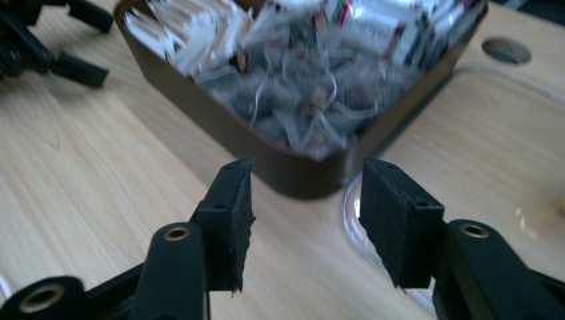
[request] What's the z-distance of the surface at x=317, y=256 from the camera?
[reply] around 19.5 cm
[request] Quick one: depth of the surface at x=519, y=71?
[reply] around 29.4 cm
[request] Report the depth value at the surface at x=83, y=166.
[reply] around 23.5 cm
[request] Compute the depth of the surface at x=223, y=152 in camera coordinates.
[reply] around 24.1 cm
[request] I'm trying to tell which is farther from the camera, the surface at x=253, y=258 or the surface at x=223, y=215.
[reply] the surface at x=253, y=258
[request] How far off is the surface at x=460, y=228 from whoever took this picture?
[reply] around 6.8 cm
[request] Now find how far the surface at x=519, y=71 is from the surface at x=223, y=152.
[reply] around 30.7 cm
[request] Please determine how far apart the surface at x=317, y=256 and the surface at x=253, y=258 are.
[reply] around 4.3 cm
